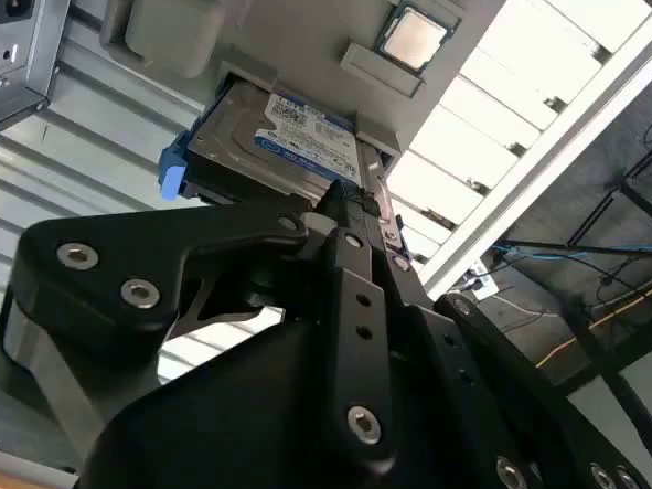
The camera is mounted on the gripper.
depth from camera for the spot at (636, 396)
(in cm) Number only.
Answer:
110.7
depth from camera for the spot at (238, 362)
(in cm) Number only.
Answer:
7.4
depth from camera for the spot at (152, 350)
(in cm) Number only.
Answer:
7.2
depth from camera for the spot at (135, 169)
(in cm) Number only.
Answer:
34.5
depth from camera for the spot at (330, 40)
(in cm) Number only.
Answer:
28.1
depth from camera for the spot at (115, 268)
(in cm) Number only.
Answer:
7.4
